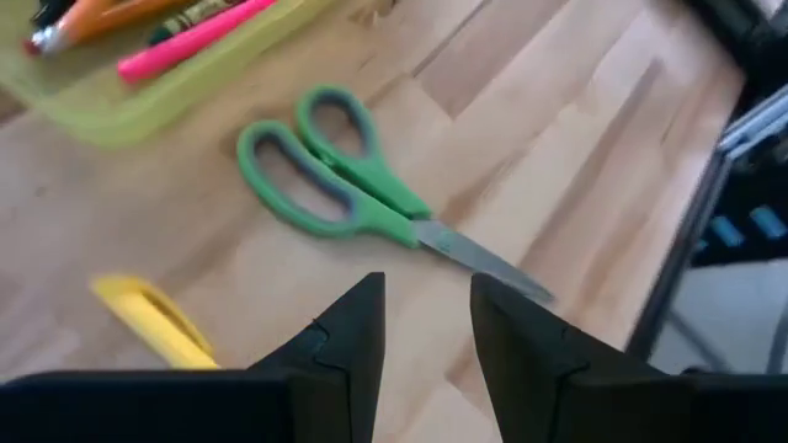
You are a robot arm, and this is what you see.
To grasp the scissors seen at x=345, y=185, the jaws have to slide left.
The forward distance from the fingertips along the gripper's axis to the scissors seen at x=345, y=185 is 104 millimeters.
